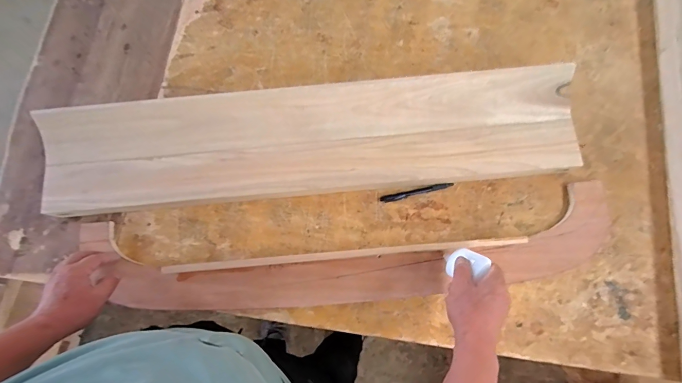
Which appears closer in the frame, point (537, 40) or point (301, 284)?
point (301, 284)

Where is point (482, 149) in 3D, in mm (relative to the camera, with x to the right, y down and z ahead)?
(241, -72, 598)

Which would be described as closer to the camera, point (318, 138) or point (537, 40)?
point (318, 138)

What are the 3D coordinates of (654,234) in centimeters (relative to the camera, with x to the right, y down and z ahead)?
(55.0, 7.6, 61.3)

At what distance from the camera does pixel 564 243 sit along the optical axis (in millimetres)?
587

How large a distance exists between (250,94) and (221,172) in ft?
0.460

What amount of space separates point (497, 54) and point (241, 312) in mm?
677

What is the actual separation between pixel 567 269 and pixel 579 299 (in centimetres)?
5.4

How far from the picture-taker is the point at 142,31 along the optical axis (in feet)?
2.262

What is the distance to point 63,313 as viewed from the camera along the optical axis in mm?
457

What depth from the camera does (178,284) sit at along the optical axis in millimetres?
583

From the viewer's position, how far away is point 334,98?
0.580 m

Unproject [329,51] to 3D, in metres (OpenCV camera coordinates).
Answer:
(-0.023, -0.276, 0.689)

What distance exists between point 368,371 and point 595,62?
1.138 meters

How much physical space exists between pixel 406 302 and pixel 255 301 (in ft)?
0.819

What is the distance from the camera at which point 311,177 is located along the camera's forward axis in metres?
0.588

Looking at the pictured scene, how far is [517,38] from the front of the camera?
0.699 m

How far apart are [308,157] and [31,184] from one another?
0.506 metres

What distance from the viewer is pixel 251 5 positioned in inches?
28.06

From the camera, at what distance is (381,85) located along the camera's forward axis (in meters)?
0.583

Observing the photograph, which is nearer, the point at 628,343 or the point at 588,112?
the point at 628,343
